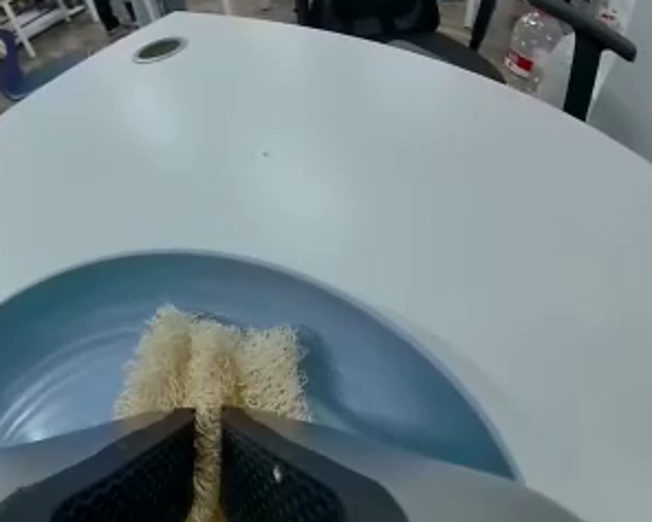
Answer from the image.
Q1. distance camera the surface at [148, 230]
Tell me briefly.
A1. I'd say 0.168 m.

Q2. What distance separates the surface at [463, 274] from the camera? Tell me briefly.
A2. Somewhere near 0.166 m.

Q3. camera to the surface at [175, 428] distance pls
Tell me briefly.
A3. 0.087 m from the camera.

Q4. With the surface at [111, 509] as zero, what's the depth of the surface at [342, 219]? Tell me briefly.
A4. Just about 0.126 m.

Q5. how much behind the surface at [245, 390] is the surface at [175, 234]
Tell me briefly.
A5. Close to 0.051 m.

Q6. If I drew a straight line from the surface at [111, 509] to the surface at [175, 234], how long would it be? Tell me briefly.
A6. Close to 0.139 m.

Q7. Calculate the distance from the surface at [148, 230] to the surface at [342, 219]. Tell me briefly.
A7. Looks like 0.108 m.

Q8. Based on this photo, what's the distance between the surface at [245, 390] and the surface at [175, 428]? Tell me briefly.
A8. My estimate is 0.032 m.

